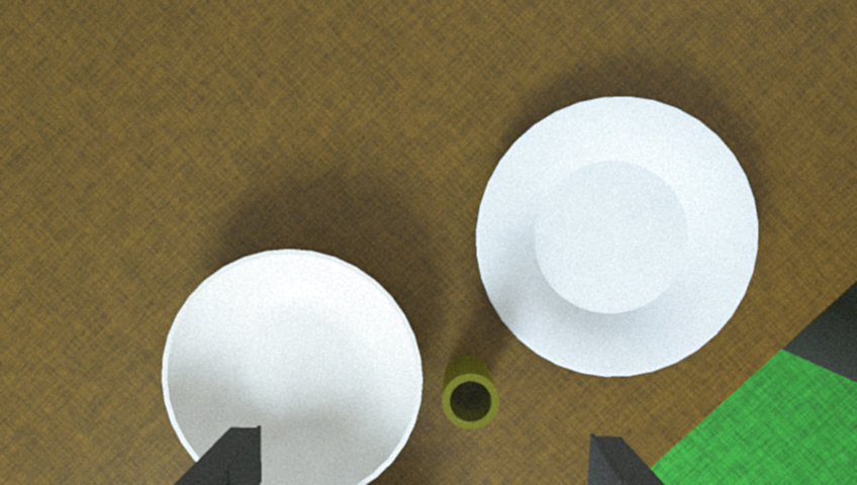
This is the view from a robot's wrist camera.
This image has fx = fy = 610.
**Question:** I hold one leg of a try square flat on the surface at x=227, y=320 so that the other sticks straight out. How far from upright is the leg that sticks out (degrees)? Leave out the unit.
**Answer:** 34

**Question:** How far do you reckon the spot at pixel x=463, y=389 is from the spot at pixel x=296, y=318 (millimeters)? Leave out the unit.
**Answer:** 114

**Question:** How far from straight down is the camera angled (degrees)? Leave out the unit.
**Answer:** 5

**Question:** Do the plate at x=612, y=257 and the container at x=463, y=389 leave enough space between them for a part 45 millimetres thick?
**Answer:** No

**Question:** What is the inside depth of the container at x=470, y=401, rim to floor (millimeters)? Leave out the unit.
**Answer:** 37

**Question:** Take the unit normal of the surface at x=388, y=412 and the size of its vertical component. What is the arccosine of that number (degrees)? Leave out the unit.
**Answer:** 41

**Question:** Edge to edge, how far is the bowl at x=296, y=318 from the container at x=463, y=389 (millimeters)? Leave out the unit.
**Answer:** 12

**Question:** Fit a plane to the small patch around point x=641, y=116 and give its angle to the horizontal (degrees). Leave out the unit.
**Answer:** 15

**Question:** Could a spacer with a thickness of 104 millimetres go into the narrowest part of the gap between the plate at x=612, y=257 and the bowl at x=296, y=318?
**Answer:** No

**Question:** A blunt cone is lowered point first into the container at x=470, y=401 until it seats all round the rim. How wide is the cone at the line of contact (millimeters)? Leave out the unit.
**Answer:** 24

